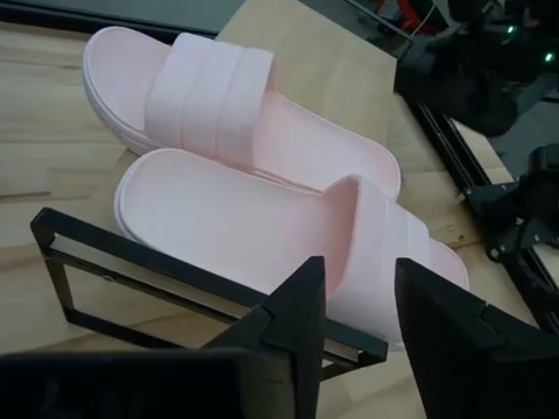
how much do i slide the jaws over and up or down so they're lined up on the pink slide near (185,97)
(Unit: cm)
left by 10.1cm, then up by 4.3cm
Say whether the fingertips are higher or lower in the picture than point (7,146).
lower
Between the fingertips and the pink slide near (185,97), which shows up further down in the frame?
the fingertips
